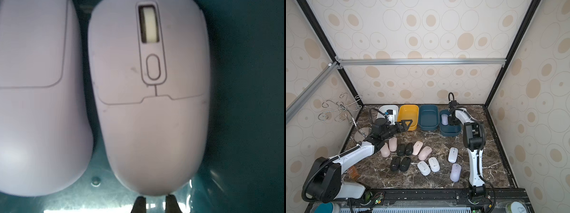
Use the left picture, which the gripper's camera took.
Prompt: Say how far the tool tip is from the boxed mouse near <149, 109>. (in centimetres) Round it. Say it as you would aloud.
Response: six centimetres

